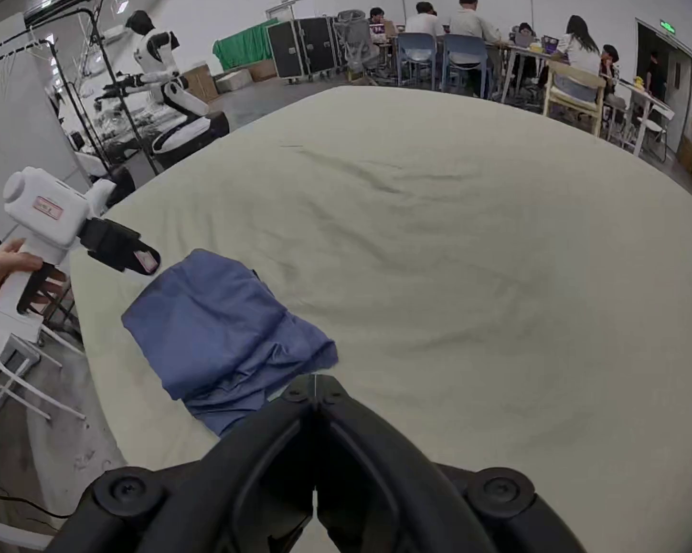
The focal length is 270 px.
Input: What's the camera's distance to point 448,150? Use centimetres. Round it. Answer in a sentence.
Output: The estimated depth of point 448,150 from the camera is 58 centimetres.
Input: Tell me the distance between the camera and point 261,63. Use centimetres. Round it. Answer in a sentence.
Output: As far as I can tell, point 261,63 is 564 centimetres from the camera.
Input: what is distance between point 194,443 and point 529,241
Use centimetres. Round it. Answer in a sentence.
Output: The straight-line distance between point 194,443 and point 529,241 is 52 centimetres.
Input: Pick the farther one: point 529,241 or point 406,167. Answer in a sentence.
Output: In this photo, of point 529,241 and point 406,167, the more distant one is point 406,167.
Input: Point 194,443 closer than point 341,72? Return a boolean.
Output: True
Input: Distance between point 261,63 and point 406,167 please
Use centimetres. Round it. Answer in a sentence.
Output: The distance of point 261,63 from point 406,167 is about 790 centimetres.
